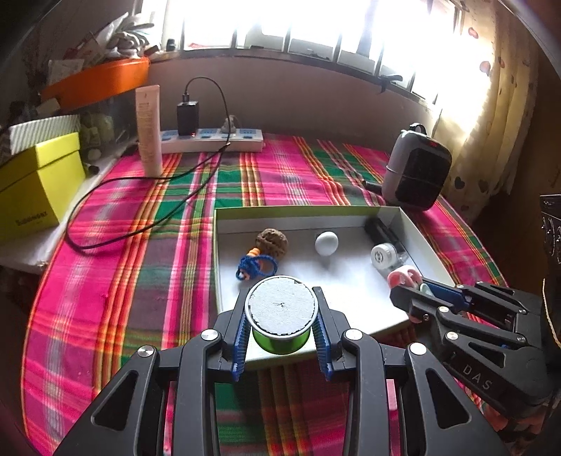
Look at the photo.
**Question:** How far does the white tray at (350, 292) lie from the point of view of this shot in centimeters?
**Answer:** 20.0

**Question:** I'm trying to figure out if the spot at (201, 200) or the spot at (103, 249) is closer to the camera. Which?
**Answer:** spot at (103, 249)

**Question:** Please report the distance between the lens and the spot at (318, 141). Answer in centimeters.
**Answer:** 49.9

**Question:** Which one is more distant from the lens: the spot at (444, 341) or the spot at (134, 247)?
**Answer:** spot at (134, 247)

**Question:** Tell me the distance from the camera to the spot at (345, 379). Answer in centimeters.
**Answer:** 6.5

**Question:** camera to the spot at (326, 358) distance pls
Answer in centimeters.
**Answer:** 7.0

